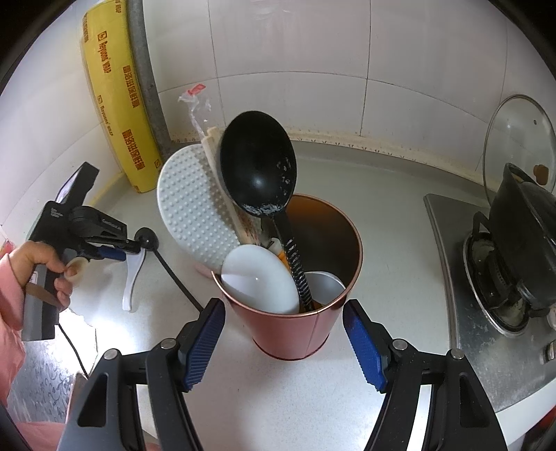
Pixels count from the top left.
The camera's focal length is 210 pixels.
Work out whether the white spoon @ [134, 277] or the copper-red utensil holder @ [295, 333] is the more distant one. the white spoon
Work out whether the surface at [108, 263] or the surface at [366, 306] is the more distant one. the surface at [108, 263]
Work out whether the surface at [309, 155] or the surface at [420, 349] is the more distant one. the surface at [309, 155]
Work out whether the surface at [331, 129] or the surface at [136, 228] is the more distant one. the surface at [331, 129]
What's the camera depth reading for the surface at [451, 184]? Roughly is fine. 375 mm
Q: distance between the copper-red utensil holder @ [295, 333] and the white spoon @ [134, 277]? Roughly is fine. 289 mm
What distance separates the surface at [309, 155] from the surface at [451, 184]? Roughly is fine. 349 mm
